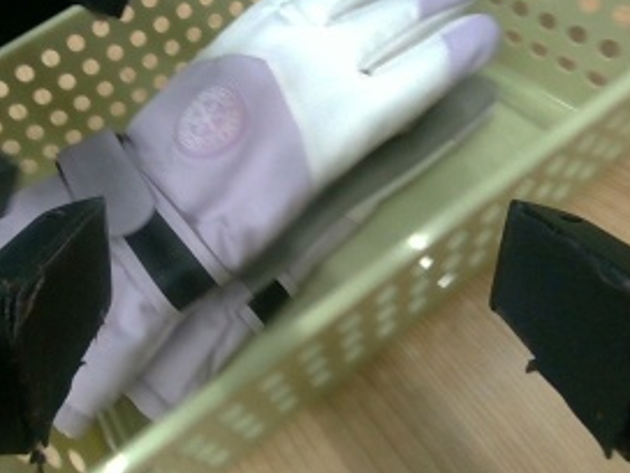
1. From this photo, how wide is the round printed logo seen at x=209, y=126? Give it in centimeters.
About 2.9 centimeters.
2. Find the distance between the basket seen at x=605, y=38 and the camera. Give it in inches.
About 8.3 inches.
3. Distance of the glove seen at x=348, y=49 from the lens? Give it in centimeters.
About 20.0 centimeters.
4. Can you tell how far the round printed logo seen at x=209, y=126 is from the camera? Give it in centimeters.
About 19.7 centimeters.
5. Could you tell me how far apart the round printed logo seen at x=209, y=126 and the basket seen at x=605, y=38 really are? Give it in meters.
About 0.172 meters.
